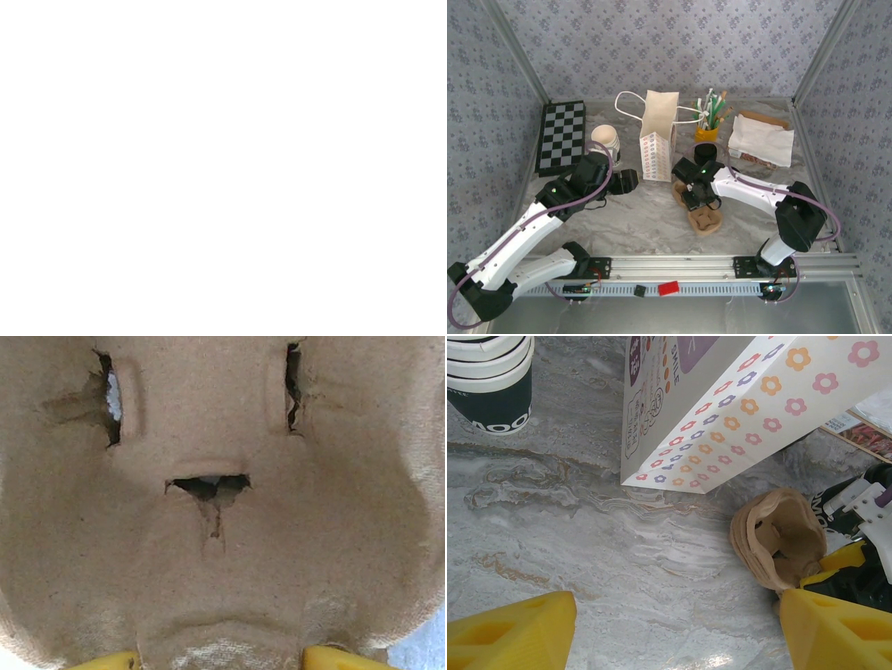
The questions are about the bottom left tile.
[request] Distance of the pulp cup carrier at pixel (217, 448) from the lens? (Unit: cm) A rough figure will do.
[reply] 11 centimetres.
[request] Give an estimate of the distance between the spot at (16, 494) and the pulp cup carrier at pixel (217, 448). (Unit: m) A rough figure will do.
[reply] 0.05 metres.
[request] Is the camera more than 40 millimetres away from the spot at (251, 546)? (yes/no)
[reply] Yes.
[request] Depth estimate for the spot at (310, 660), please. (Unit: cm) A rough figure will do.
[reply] 9 centimetres.
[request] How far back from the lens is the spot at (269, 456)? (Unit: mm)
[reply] 115 millimetres.
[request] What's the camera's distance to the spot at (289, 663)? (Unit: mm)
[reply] 88 millimetres.
